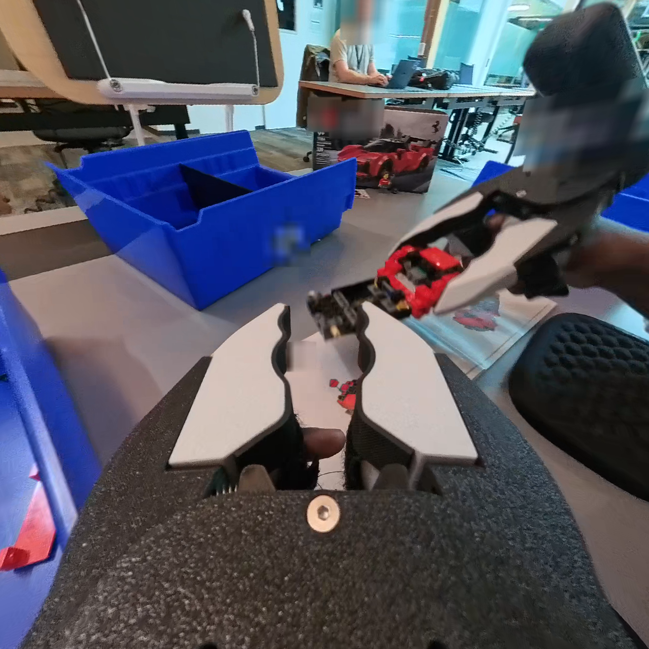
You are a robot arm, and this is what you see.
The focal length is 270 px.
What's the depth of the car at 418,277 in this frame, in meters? Approximately 0.220 m.
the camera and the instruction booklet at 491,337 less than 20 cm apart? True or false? false
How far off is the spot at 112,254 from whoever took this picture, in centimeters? Somewhere near 35.2 cm.
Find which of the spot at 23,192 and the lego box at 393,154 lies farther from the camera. The spot at 23,192 is farther.
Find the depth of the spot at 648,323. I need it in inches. About 12.6 in from the camera.
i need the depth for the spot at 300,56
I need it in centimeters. Estimated at 429.7 cm.
